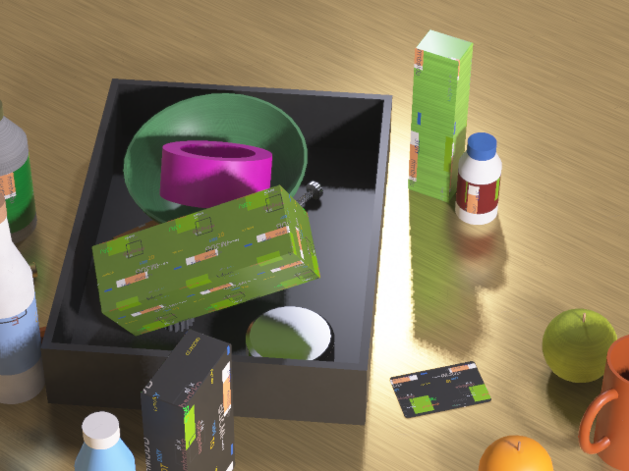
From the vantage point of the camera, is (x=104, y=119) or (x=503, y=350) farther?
(x=104, y=119)

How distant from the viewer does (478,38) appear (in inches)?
87.89

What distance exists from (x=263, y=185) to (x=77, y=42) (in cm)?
43.2

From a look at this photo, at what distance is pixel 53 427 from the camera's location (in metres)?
1.792

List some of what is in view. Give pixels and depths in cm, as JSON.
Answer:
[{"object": "can", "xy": [291, 336], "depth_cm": 182.7}, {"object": "box", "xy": [205, 261], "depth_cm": 178.9}]

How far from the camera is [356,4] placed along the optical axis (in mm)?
2280

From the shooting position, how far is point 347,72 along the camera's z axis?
86.02 inches

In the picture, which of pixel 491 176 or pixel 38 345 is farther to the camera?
pixel 491 176

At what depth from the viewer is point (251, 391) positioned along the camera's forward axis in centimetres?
177.7

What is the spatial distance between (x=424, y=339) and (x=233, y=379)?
21.5 cm

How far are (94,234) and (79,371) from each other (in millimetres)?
223

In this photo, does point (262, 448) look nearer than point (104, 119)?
Yes

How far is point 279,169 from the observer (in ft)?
6.467

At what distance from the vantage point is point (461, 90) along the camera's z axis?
6.347ft

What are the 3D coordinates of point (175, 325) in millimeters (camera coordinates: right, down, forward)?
(-135, 88, 1872)

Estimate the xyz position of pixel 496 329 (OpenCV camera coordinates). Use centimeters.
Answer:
(17.9, 9.2, 188.9)

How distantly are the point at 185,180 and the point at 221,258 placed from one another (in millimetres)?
123

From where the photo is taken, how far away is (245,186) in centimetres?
187.6
